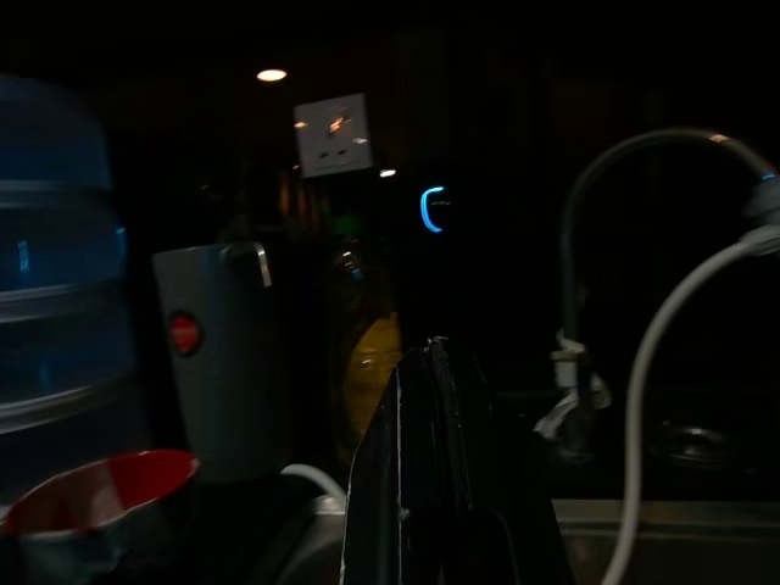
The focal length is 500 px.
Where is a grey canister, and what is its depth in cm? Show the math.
Location: (215, 287)
Edge pixels: (208, 245), (248, 479)
Size in the image = √((248 − 208)² + (479 − 245)²) = 237 px
Physical size ≈ 23.4 cm
Depth = focal length × physical size ÷ size in the image = 500 × 23.4 ÷ 237 = 49.4 cm
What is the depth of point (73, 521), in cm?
38.8
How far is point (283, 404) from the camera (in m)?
0.515
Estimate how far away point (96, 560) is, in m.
0.309
